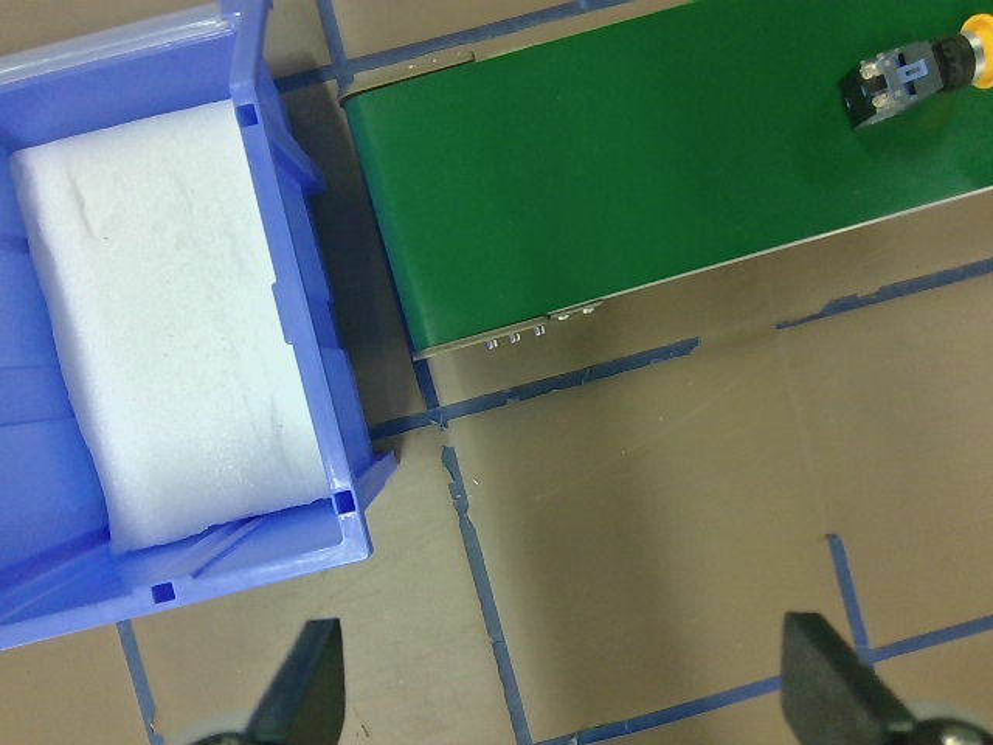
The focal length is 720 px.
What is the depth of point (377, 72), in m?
0.48
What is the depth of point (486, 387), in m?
0.49
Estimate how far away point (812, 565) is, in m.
0.49
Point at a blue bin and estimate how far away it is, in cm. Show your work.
Pixel: (64, 582)
Edges: (66, 44), (208, 597)
Size in the image = √((208 - 66)² + (597 - 44)²) = 571 px
Physical size ≈ 31.3 cm
Distance from the camera = focal length × physical size / size in the image = 720 × 31.3 / 571 = 39.5 cm
